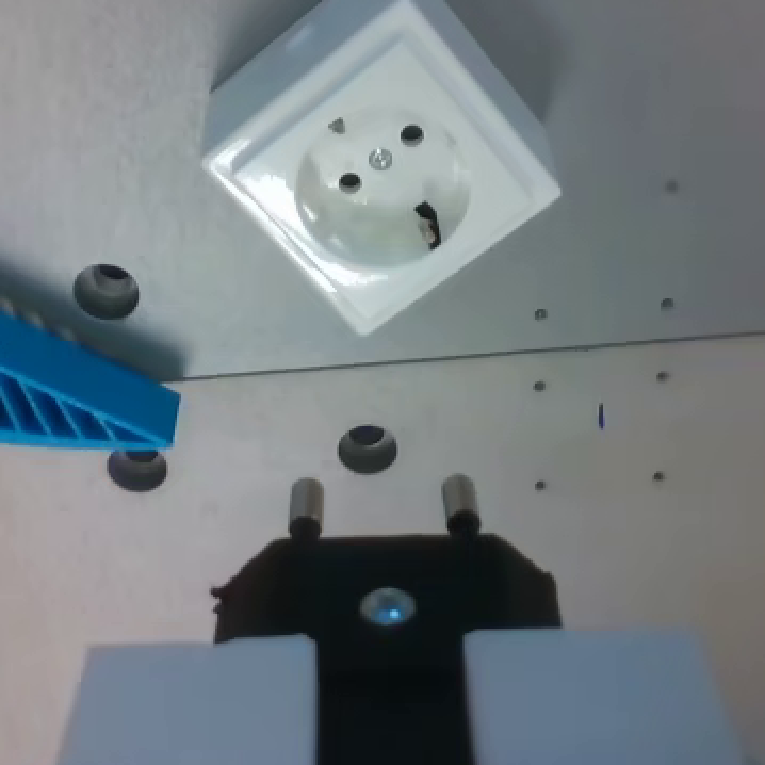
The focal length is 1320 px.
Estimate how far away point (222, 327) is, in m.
0.368
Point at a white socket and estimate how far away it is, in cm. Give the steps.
Pixel: (369, 137)
Opposite edges: (287, 34), (464, 263)
Size in pixels = sqrt((464 - 287)^2 + (263 - 34)^2) = 289 px
Actual size ≈ 6.9 cm
Depth = focal length * actual size / size in pixels = 1320 * 6.9 / 289 = 31.5 cm
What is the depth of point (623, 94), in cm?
33.5
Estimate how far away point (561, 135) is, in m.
0.341
